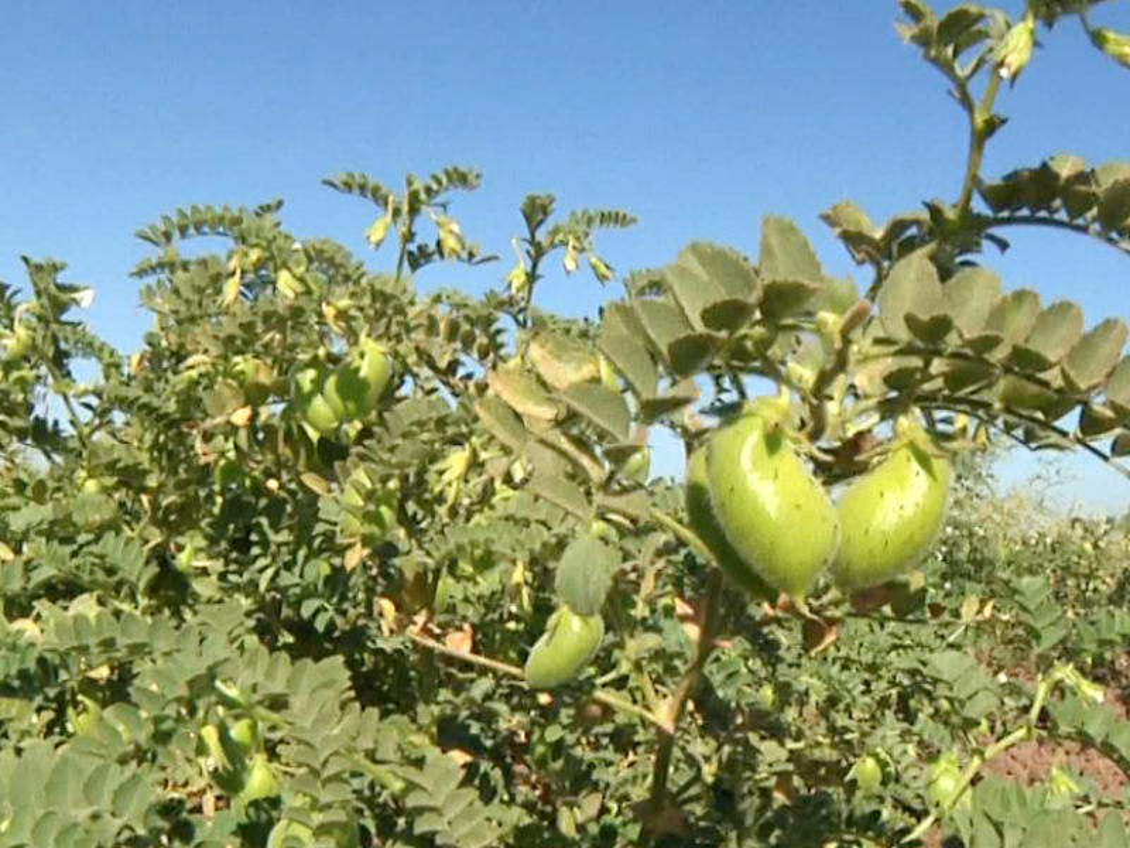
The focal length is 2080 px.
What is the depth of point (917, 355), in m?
0.25
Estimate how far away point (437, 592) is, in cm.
37.5
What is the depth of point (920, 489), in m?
0.24
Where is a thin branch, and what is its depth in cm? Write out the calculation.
Pixel: (685, 690)
Opposite edges: (651, 809), (719, 571)
Apparent size = √((719 − 651)² + (809 − 571)²) = 248 px
True size ≈ 3.4 cm
Depth = focal length × true size / apparent size = 2080 × 3.4 / 248 = 28.5 cm
